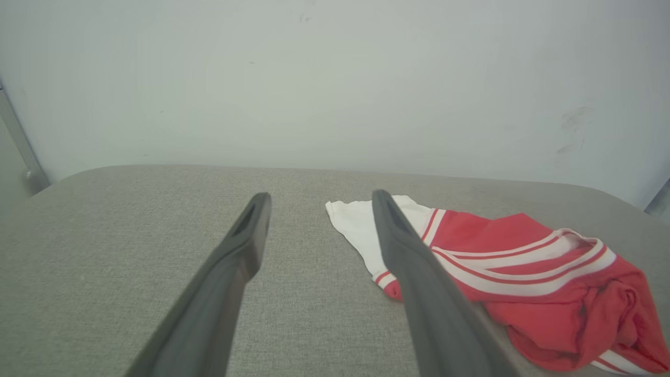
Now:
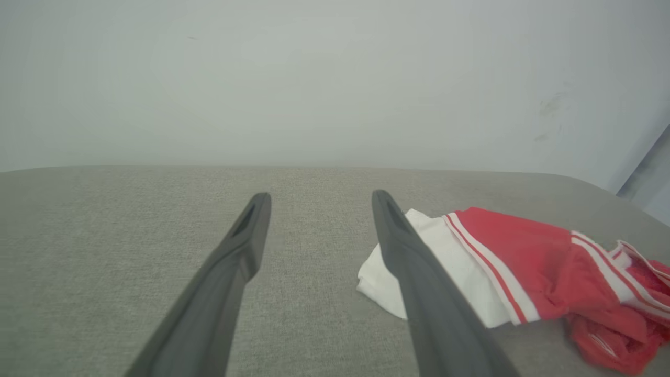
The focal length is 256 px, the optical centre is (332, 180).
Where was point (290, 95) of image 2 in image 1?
[328, 108]
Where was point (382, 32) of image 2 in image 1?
[411, 55]
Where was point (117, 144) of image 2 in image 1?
[181, 147]
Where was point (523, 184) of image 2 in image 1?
[538, 192]
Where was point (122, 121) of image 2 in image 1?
[187, 128]
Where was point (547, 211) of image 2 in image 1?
[558, 215]
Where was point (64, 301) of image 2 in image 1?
[178, 258]
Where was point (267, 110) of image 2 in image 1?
[308, 121]
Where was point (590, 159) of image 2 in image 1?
[614, 172]
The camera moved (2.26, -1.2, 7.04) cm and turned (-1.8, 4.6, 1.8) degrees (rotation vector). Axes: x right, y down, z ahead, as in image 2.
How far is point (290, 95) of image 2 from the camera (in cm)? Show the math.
Match in image 1: (328, 108)
Lens distortion: small
Corrected for the turn = (328, 108) rotated by (1.8, -4.6, -1.8) degrees = (305, 99)
Disparity in x = 305 − 290 = 15 px
Pixels from centre = 305 − 332 = -27 px
Depth = (focal length × move right − pixels from centre × move ahead) / disparity = (256 × 2.26 − (-27) × 7.04) / 15 = (578.56 − (-190.08)) / 15 = 768.64 / 15 = 51.2 cm
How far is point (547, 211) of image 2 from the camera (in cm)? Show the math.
Match in image 1: (558, 215)
Lens distortion: too large to triangulate
Depth by eye ≈ 36.4 cm
